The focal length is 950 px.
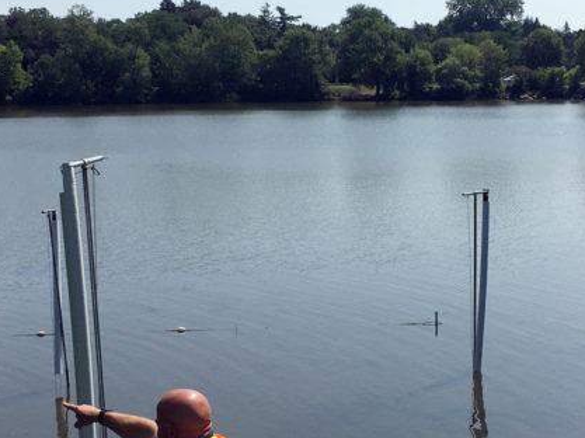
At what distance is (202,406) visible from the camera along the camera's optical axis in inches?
167

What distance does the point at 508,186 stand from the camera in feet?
115

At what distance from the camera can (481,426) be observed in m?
13.3

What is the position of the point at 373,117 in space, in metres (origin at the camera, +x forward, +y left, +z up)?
(80.05, -6.81, 8.51)

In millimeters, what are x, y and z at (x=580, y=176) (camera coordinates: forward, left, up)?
(37778, -11350, 1685)

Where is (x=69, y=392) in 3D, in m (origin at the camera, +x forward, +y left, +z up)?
(14.21, 3.33, -2.59)

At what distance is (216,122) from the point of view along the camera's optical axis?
239ft

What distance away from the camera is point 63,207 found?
6120 mm

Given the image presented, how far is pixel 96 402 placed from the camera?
21.4 ft

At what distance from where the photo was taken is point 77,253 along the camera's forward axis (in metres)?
5.90

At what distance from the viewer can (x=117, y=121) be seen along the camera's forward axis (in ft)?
243

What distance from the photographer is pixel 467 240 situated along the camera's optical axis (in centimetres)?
2476
